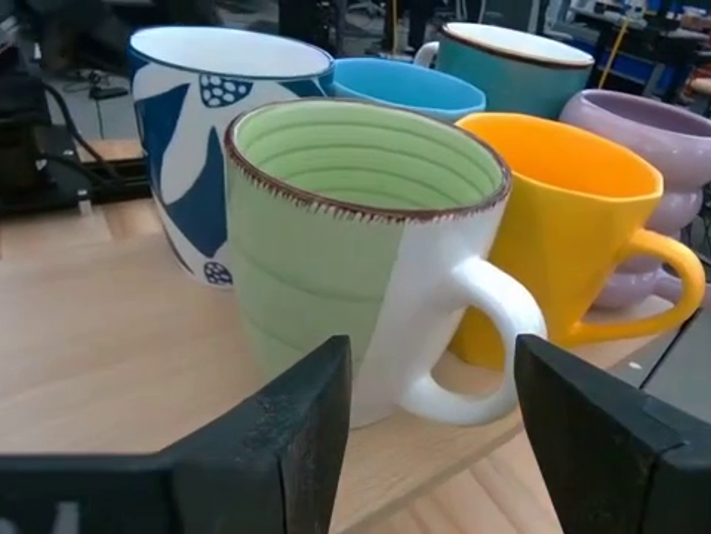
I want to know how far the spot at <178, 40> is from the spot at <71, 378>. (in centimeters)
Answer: 14.5 centimeters.
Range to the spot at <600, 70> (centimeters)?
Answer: 253.2 centimeters.
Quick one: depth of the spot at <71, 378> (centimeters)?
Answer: 19.7 centimeters.
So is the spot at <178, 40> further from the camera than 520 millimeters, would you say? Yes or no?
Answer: No.
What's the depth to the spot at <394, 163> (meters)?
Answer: 0.180 meters.
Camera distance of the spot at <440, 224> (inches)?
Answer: 4.8 inches.
